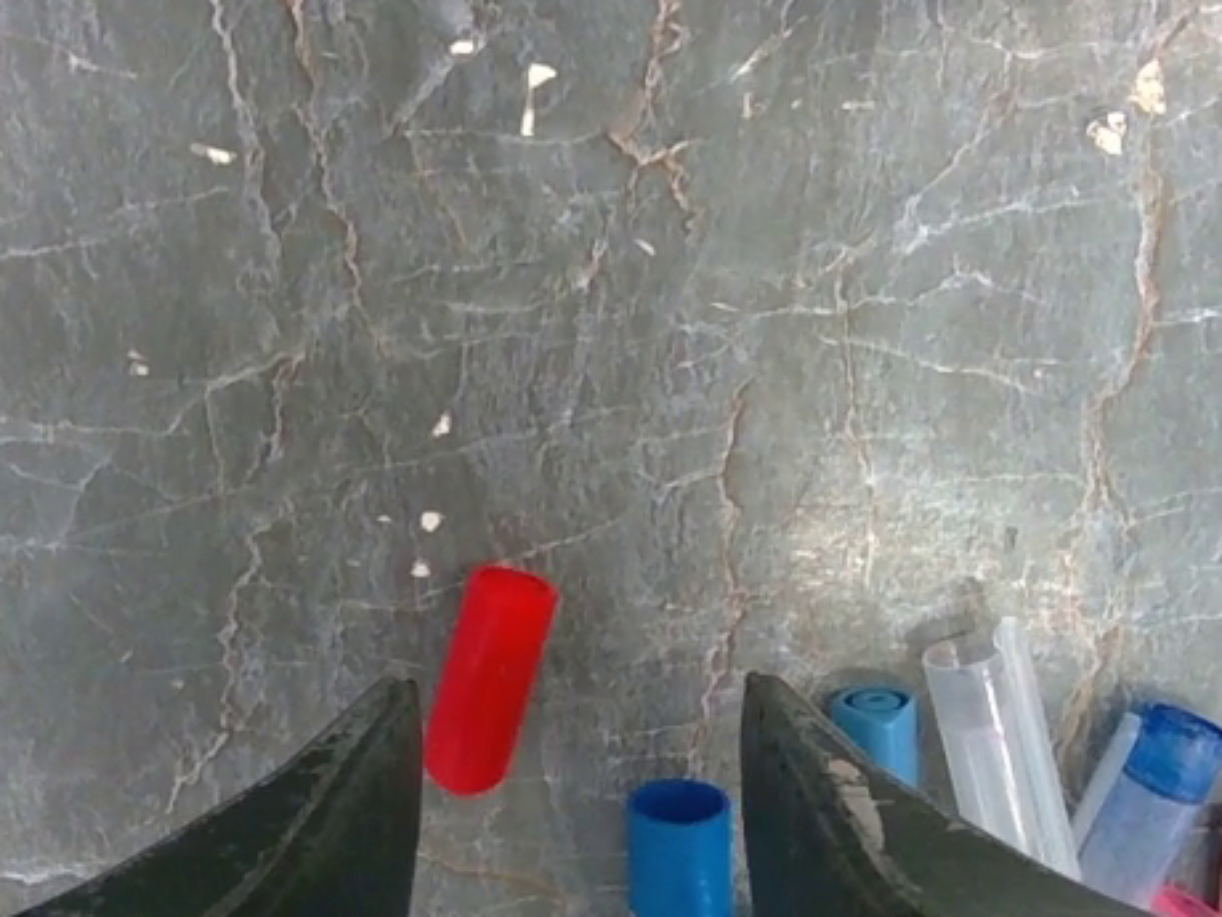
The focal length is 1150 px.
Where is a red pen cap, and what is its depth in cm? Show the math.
Pixel: (487, 679)
Endpoints: (443, 669), (529, 694)
Span in pixels = √((529 − 443)² + (694 − 669)²) = 90 px
Actual span ≈ 1.3 cm
Distance from the camera = focal length × actual span / span in pixels = 1150 × 1.3 / 90 = 16.6 cm
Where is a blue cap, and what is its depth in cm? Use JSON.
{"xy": [678, 889], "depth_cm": 16.2}
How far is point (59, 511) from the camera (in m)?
0.162
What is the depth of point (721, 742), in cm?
17.1
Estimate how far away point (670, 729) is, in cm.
17.1
